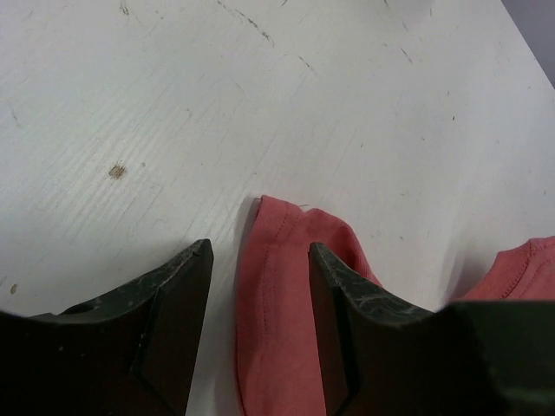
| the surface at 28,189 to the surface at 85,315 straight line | 8.0 centimeters |
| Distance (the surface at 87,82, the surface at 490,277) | 28.1 centimeters |
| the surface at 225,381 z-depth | 15.4 centimeters |
